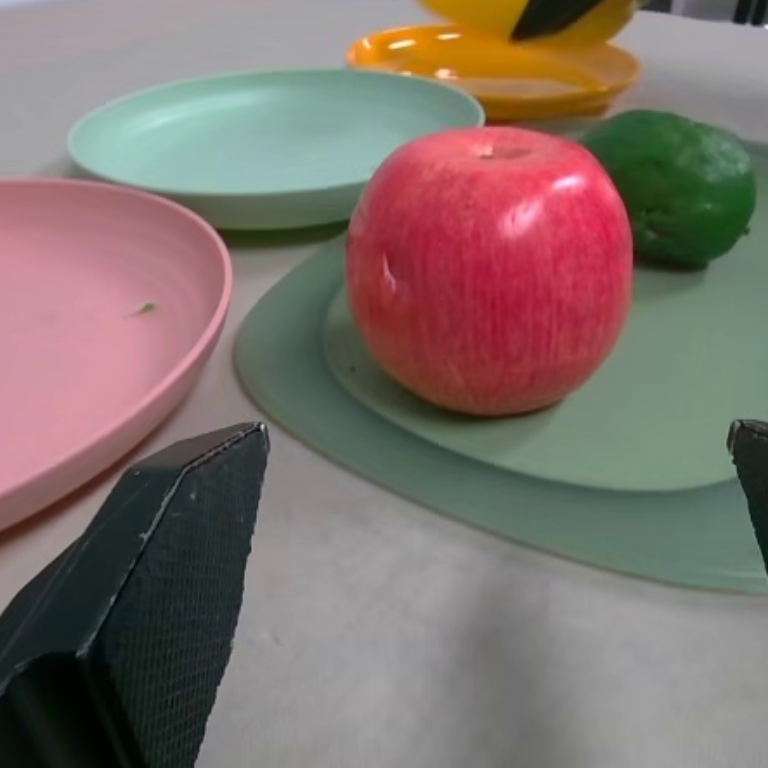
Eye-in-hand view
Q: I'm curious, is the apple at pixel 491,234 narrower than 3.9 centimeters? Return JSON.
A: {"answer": false}
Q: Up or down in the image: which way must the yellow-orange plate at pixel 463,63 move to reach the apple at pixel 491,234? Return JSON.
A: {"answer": "down"}
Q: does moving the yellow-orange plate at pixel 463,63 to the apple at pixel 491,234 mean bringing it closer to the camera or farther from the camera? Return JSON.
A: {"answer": "closer"}
